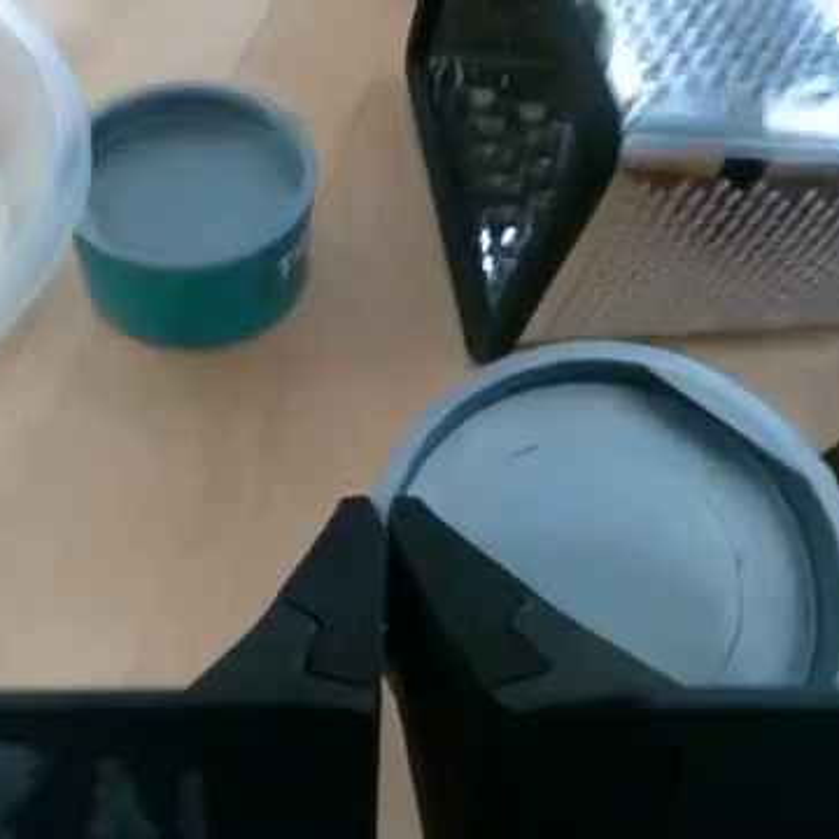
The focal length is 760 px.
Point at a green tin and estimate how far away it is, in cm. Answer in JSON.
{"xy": [194, 210], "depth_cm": 18.3}
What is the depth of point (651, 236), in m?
0.161
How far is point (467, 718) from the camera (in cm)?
6.8
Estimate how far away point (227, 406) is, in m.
0.189
